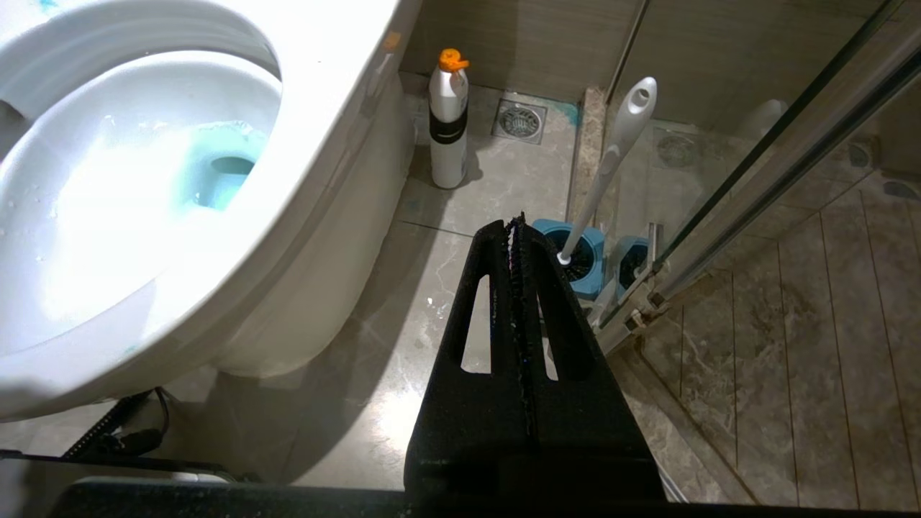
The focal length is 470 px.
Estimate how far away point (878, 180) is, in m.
0.882
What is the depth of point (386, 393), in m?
0.685
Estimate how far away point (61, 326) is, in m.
0.412
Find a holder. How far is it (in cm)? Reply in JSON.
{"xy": [575, 255], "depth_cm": 60.6}
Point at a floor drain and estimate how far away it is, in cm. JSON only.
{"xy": [520, 121], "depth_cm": 92.7}
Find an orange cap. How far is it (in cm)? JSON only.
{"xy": [450, 60], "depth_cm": 62.5}
